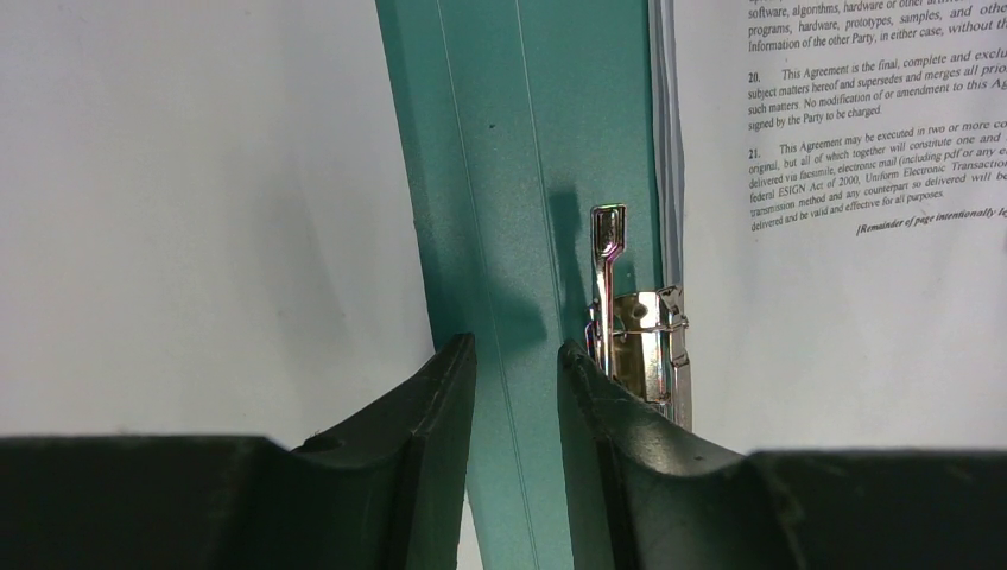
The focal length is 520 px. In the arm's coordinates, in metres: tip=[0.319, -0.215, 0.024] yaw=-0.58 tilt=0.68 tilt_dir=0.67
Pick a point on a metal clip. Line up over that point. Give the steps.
Metal clip: at (638, 323)
Going straight down, the gripper lands at: (505, 342)
Error right in the picture: about 0.037 m
Error up in the picture: about 0.007 m
Picture right, in the arm's axes = (cos(yaw), sin(yaw)) = (cos(-0.58), sin(-0.58)) = (0.836, -0.548)
Picture up, in the arm's axes = (-sin(yaw), cos(yaw)) = (0.548, 0.836)
Move = error right * picture right + error up * picture up = 0.037 * (0.836, -0.548) + 0.007 * (0.548, 0.836) = (0.035, -0.014) m
Goal = tip + move = (0.319, -0.215) + (0.035, -0.014) = (0.354, -0.229) m
Length of the move = sqrt(0.035^2 + (-0.014)^2) = 0.038 m
Already lined up (within 0.02 m)? 0.038 >= 0.02, so no
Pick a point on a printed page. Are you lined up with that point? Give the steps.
Printed page: at (844, 94)
Going straight down, the gripper lands at: (505, 342)
Error right in the picture: about 0.110 m
Error up in the picture: about 0.075 m
Picture right, in the arm's axes = (cos(yaw), sin(yaw)) = (cos(-0.58), sin(-0.58)) = (0.836, -0.548)
Picture up, in the arm's axes = (-sin(yaw), cos(yaw)) = (0.548, 0.836)
Move = error right * picture right + error up * picture up = 0.110 * (0.836, -0.548) + 0.075 * (0.548, 0.836) = (0.133, 0.002) m
Goal = tip + move = (0.319, -0.215) + (0.133, 0.002) = (0.452, -0.213) m
Length of the move = sqrt(0.133^2 + 0.002^2) = 0.133 m
Lined up (within 0.02 m)? 0.133 >= 0.02, so no
